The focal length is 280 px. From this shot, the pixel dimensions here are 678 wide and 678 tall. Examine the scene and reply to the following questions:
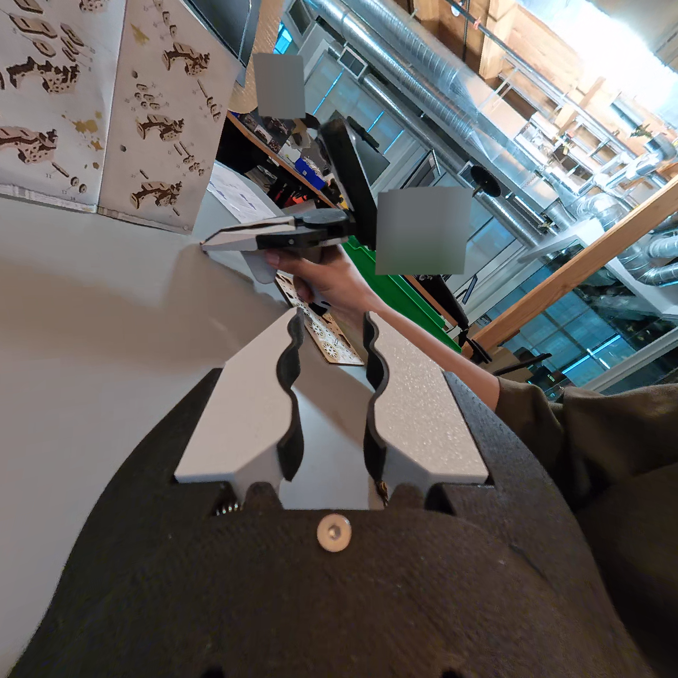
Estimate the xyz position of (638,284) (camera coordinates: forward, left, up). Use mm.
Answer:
(3263, -3441, 630)

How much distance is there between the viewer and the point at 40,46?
164mm

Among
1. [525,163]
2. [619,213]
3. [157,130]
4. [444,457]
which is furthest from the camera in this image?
[525,163]

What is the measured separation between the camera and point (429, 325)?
485 millimetres

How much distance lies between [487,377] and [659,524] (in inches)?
7.65

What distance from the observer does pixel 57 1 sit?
0.162m

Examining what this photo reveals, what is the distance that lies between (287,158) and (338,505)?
10.479 ft

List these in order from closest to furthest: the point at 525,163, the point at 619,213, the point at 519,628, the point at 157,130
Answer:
the point at 519,628, the point at 157,130, the point at 619,213, the point at 525,163

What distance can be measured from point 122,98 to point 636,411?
0.566m

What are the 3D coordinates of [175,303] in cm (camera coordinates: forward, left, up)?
(22.0, 12.6, 2.7)

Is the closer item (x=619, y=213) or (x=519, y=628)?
(x=519, y=628)

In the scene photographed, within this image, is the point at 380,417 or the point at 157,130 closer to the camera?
the point at 380,417

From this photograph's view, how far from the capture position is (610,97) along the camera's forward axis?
9.449ft

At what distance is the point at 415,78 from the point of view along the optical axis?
14.819 feet

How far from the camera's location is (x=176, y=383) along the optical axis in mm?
171

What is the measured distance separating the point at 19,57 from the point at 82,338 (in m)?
0.163

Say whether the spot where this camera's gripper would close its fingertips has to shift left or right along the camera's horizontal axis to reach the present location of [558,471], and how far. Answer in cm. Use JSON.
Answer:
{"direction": "right", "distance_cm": 26.1}

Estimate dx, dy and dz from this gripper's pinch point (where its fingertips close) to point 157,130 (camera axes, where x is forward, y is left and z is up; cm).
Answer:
(8.1, 14.9, 15.7)

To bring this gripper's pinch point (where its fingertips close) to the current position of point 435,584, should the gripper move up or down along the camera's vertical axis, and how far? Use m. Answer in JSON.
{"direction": "down", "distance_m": 0.053}

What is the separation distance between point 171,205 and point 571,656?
34.6 cm

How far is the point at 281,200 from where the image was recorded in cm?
321.1

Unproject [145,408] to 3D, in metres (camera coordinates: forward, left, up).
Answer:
(0.148, 0.101, -0.036)

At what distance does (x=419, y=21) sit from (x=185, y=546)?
20.580 feet

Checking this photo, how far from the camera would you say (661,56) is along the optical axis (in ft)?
5.464

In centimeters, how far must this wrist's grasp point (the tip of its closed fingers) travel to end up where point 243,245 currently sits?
18.5

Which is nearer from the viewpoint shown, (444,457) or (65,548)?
(444,457)

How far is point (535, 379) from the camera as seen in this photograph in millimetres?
4654
